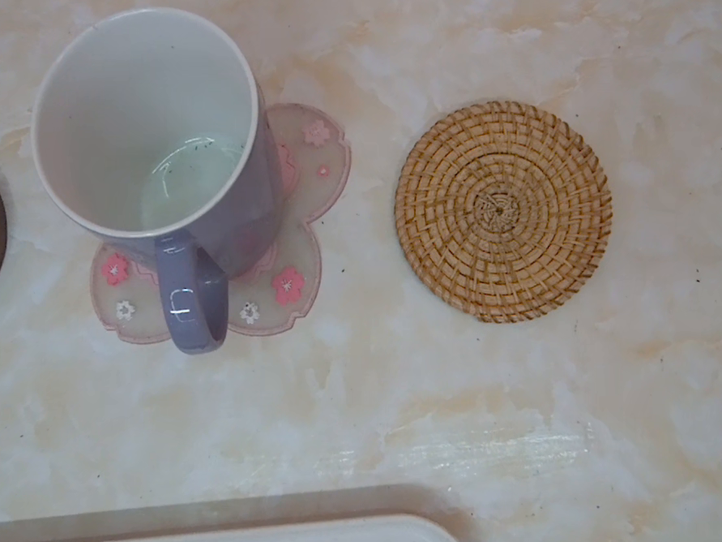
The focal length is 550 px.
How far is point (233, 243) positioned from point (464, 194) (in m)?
0.124

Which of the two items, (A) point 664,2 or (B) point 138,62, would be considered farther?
(A) point 664,2

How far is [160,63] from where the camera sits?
237mm

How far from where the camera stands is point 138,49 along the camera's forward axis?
0.229 metres

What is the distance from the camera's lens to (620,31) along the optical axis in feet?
1.039

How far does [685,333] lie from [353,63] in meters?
0.216

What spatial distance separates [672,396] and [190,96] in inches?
10.40

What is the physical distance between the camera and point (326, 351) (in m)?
0.270

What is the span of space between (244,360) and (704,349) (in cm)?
22.5

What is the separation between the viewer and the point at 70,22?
0.323m

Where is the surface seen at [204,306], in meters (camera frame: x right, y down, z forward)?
(-0.061, 0.013, 0.209)

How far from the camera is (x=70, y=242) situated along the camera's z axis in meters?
0.287

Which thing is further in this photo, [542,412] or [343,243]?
[343,243]

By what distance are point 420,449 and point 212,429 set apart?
0.334 ft

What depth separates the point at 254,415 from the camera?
0.858ft

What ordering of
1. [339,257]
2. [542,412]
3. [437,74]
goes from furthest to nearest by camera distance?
[437,74] > [339,257] > [542,412]

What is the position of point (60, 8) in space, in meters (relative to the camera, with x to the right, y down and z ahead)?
(-0.178, -0.142, 0.326)

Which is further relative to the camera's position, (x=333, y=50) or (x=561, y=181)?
(x=333, y=50)

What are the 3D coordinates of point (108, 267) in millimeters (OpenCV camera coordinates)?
(-133, -1, 281)

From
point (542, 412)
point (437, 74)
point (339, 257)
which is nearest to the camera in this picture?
point (542, 412)

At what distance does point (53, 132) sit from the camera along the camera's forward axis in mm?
212

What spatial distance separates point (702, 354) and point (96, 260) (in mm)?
308

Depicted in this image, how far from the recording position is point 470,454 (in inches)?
10.06
